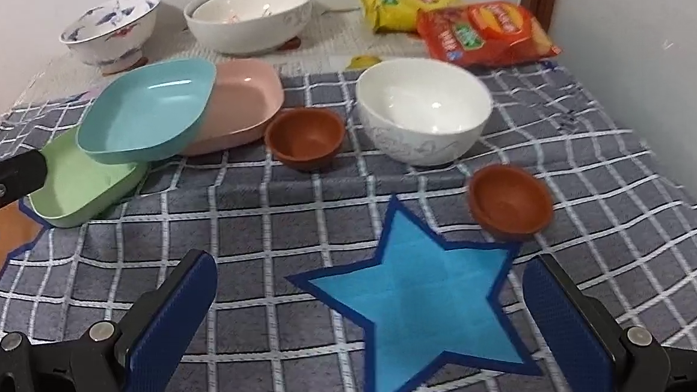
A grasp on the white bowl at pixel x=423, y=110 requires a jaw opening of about 11.7 cm.
